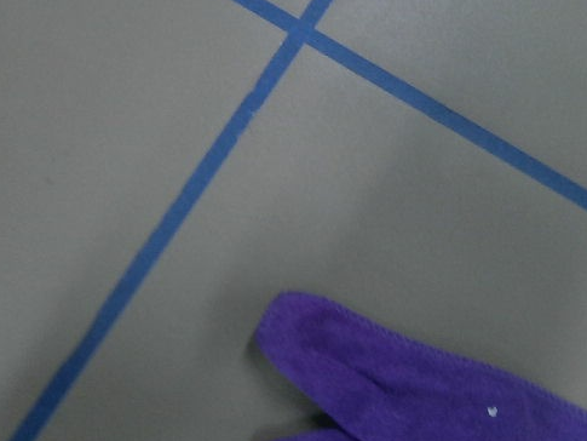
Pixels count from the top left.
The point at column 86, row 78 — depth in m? 0.282 m
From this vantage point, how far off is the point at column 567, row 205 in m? 0.295 m
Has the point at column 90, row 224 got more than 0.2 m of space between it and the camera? yes
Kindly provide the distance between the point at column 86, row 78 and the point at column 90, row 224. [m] 0.076 m
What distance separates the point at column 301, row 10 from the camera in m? 0.297 m
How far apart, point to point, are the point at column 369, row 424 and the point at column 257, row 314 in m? 0.071 m
